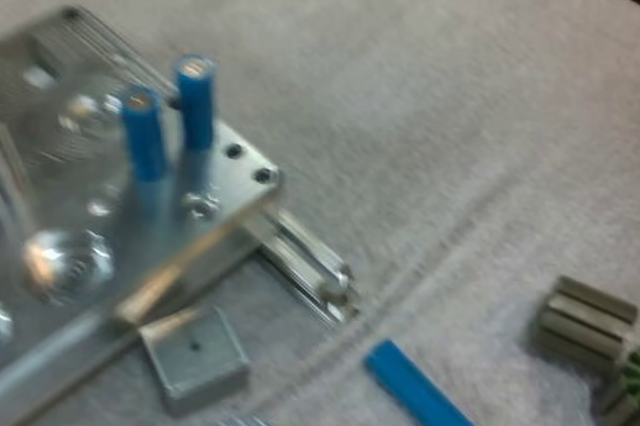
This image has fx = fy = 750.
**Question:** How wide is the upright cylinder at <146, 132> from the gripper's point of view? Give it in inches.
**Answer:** 0.6 inches

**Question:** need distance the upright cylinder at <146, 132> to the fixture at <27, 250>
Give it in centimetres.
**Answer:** 7.6 centimetres

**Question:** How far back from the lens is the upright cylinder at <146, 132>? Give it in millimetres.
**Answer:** 345 millimetres

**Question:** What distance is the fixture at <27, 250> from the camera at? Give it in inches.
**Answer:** 13.7 inches

